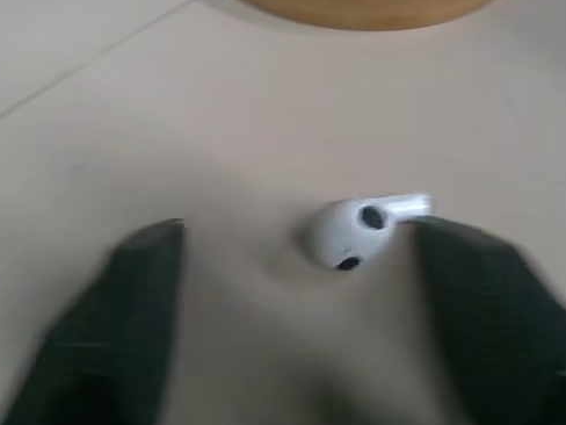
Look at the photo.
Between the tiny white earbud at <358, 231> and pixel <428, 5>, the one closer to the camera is the tiny white earbud at <358, 231>.
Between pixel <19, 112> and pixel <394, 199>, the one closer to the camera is pixel <394, 199>.
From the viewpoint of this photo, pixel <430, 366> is 89 mm away.
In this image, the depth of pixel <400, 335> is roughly 93 mm.
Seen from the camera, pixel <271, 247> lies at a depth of 105 mm.
